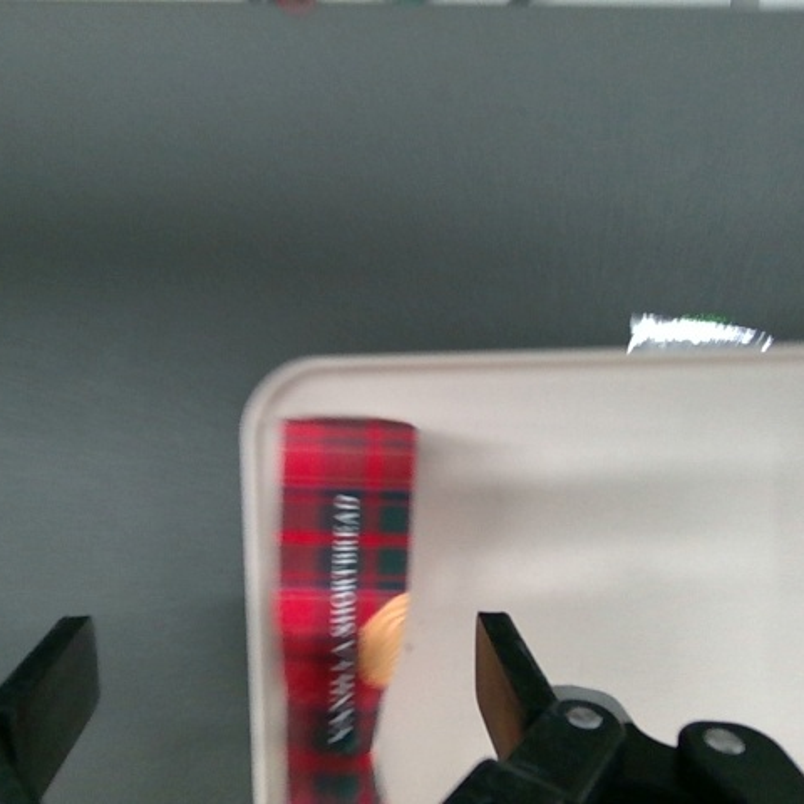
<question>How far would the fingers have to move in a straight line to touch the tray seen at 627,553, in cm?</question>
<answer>20.5 cm</answer>
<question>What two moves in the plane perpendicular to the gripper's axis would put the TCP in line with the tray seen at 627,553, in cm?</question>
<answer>right: 15.2 cm / down: 3.7 cm</answer>
